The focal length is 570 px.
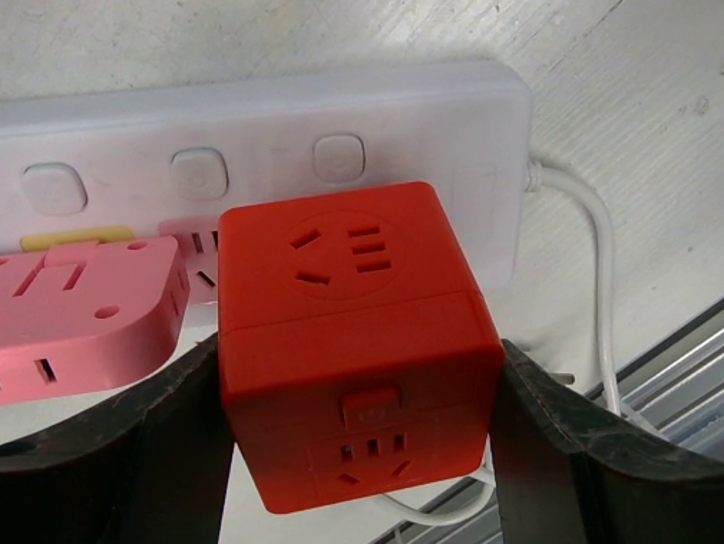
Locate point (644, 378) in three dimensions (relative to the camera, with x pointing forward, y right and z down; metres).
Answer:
(0.296, 0.153, 0.058)

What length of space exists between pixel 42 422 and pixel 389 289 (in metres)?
0.216

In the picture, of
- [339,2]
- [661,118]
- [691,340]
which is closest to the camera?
[339,2]

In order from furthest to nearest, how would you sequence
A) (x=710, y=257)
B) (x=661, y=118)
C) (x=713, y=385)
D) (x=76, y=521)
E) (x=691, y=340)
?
(x=713, y=385)
(x=691, y=340)
(x=710, y=257)
(x=661, y=118)
(x=76, y=521)

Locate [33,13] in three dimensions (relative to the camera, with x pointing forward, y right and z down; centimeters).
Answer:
(16.8, -9.5, -7.5)

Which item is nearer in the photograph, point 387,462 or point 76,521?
point 76,521

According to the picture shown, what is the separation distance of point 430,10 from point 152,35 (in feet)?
0.283

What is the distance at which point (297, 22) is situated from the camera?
0.177 m

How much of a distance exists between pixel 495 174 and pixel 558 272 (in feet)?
0.277

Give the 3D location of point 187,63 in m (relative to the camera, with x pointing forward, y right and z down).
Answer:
(0.180, -0.055, -0.065)

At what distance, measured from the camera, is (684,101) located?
0.205m

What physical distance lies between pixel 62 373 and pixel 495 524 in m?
0.317

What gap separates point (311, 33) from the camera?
0.179 meters

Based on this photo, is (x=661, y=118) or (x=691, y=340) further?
(x=691, y=340)

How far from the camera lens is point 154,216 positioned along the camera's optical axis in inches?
6.93

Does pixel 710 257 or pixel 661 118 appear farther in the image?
pixel 710 257

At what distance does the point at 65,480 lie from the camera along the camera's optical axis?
66 millimetres

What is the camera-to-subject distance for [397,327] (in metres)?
0.119

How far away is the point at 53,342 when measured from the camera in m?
0.130

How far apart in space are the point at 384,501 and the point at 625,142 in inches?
9.31

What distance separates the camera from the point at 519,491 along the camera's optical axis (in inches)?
4.19

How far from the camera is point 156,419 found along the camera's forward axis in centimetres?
9.2
